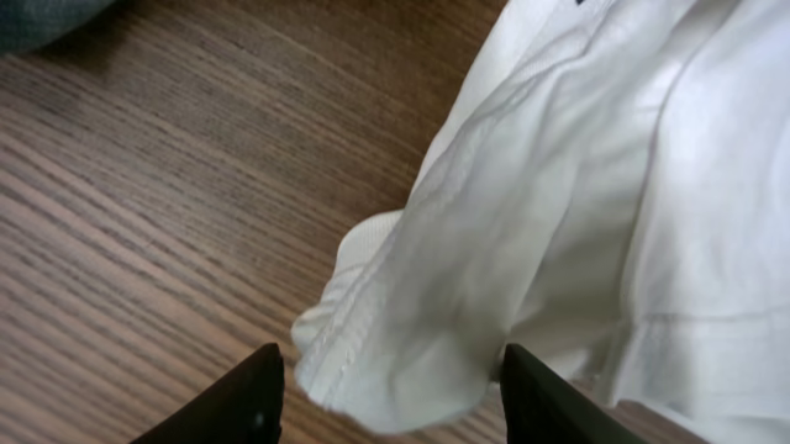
To fix the centring error on the white fabric at <585, 241>, should the camera be rotated left or right? right
Where would you grab the wrinkled cloth at <37, 20>, its right or left side, to pull it out toward the nearest side edge of the image? left
